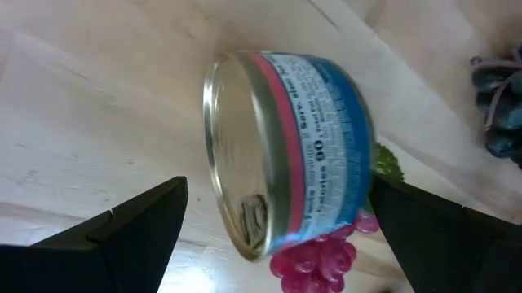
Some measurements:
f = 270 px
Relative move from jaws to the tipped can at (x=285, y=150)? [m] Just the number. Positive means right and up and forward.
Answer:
[0.00, 0.03, -0.03]
